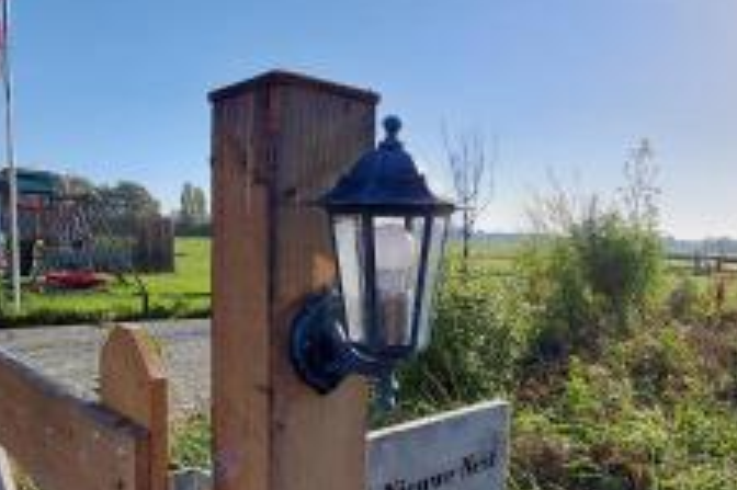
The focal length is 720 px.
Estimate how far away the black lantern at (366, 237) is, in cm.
93.9
